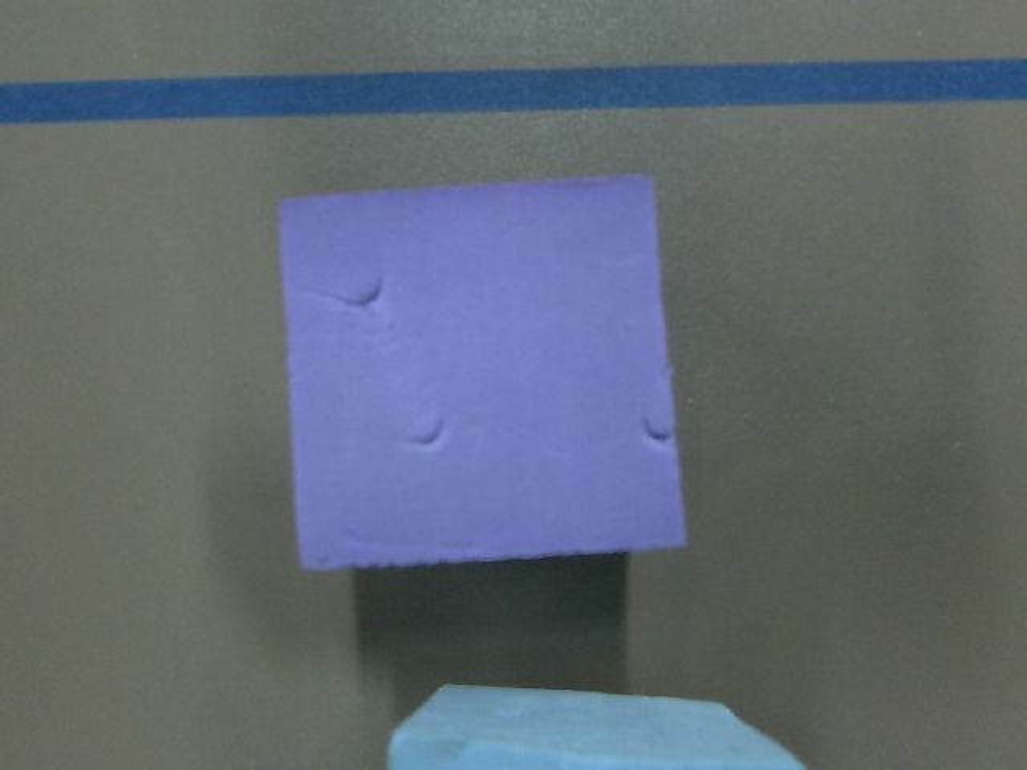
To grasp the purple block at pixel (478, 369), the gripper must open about 59 millimeters.
